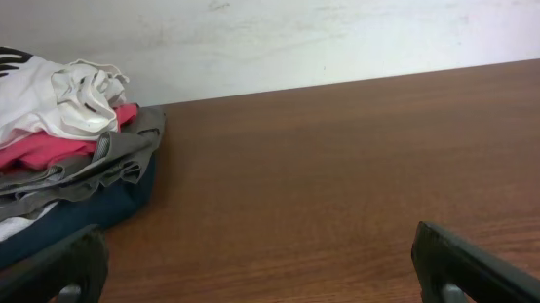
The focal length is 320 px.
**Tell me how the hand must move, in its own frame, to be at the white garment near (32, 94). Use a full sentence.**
Go 10.3 in to the left, 2.0 in down and 10.5 in forward.

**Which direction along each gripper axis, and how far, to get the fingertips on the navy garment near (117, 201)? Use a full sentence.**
The gripper should go 5.9 in to the left, 5.5 in down and 7.4 in forward.

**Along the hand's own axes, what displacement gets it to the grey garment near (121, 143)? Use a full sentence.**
The gripper should go 6.0 in to the left, 3.7 in down and 9.0 in forward.

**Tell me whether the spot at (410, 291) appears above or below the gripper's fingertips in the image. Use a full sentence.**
The spot at (410, 291) appears below the gripper's fingertips in the image.

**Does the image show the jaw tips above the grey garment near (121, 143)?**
No.

